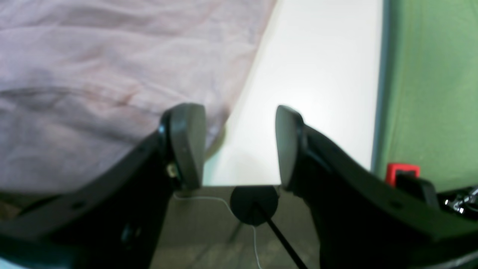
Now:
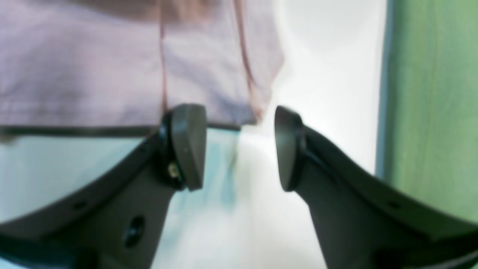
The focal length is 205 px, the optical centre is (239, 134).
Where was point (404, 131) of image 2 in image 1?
out of view
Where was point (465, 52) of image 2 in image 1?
out of view
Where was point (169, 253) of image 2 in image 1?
[197, 94]
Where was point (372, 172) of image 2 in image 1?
[381, 33]
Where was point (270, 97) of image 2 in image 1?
out of view
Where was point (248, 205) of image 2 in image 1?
[270, 53]
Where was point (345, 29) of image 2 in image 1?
out of view
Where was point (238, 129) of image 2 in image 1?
out of view
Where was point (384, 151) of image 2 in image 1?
[391, 14]
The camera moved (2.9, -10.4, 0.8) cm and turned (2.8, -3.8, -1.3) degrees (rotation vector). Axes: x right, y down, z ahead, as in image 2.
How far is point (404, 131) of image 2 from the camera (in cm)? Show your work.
Match in image 1: out of view, so can't triangulate
Depth by eye ≈ 16.0 cm
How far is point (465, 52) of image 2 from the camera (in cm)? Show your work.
Match in image 1: out of view, so can't triangulate
Depth by eye ≈ 16.7 cm
